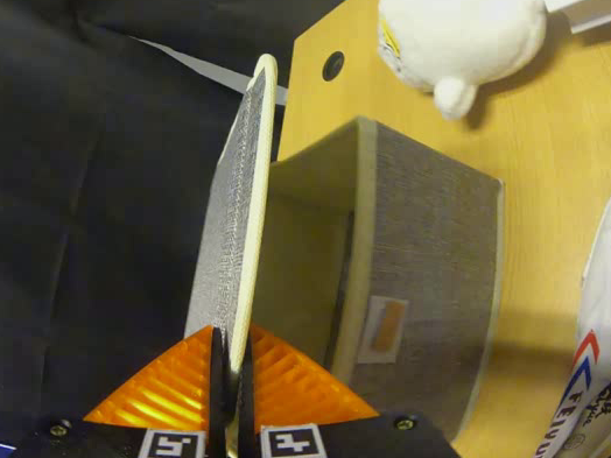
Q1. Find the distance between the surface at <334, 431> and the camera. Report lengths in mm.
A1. Looks like 80 mm.

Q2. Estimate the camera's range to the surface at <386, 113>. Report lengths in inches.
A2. Depth: 17.9 in.

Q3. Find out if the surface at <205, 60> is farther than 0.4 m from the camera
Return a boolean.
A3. true

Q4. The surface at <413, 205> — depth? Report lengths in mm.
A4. 214 mm, roughly.

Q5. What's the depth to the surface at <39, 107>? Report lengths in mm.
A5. I'd say 705 mm.

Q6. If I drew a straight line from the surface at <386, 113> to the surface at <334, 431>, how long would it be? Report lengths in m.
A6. 0.445 m or so.

